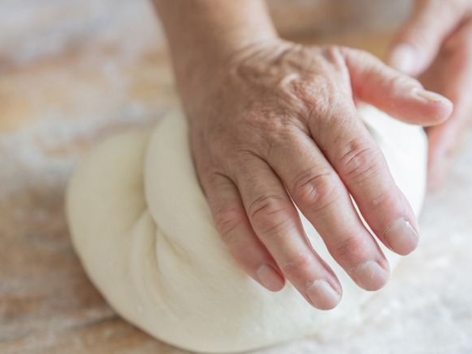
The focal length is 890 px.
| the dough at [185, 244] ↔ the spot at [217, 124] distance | 0.064 m |
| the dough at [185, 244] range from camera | 0.450 m |
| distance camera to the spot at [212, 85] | 0.485 m |
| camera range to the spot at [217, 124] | 0.463 m |
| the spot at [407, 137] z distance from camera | 0.491 m |
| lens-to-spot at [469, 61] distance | 0.573 m |
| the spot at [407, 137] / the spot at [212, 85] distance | 0.110 m |
